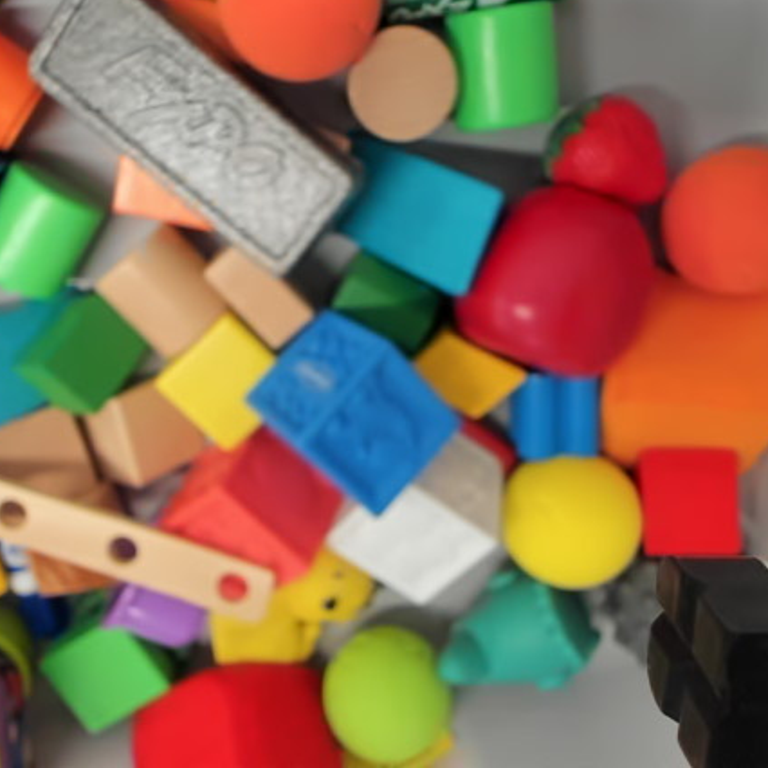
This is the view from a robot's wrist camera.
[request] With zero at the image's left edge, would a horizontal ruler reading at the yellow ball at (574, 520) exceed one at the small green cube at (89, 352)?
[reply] yes
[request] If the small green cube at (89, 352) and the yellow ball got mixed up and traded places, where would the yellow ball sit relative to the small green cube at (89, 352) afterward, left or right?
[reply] left
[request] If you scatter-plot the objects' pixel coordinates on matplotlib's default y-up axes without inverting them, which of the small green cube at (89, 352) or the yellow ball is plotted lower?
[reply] the small green cube
